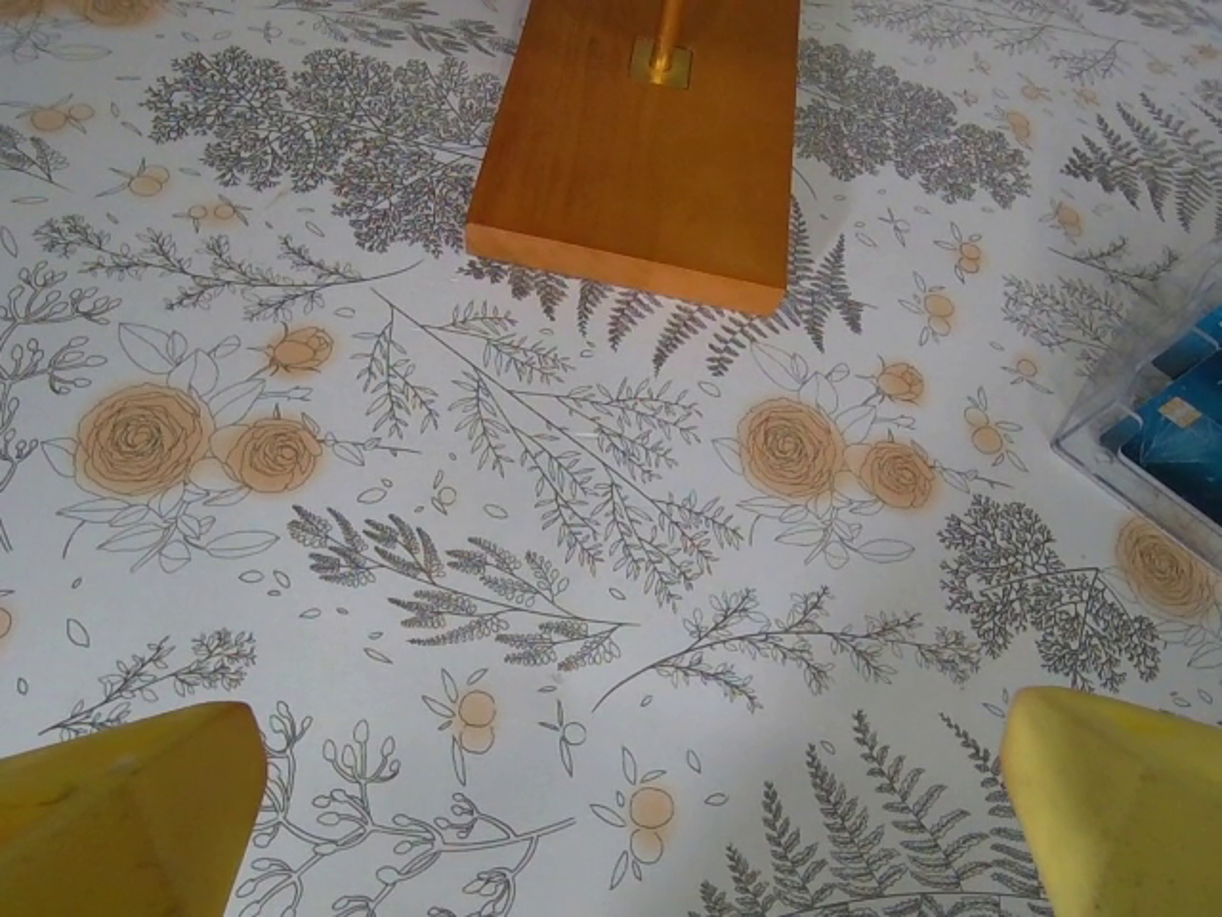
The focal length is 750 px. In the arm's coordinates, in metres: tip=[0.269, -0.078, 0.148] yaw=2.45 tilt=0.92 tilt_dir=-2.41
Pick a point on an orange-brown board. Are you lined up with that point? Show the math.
Orange-brown board: pixel (621, 180)
Where the gripper would land if it went straight down: (544, 780)
Error right in the image ~ 0.021 m
Error up in the image ~ 0.210 m
Image right, in the arm's axes = (cos(yaw), sin(yaw)) = (cos(2.45), sin(2.45)) = (-0.770, 0.638)
Image up, in the arm's axes = (-sin(yaw), cos(yaw)) = (-0.638, -0.770)
Move = error right * image right + error up * image up = 0.021 * (-0.770, 0.638) + 0.210 * (-0.638, -0.770) = (-0.150, -0.148) m
Goal = tip + move = (0.269, -0.078) + (-0.150, -0.148) = (0.119, -0.226) m
Distance to move = sqrt((-0.150)**2 + (-0.148)**2) = 0.211 m
Lined up (within 0.02 m)? 0.211 >= 0.02, so no
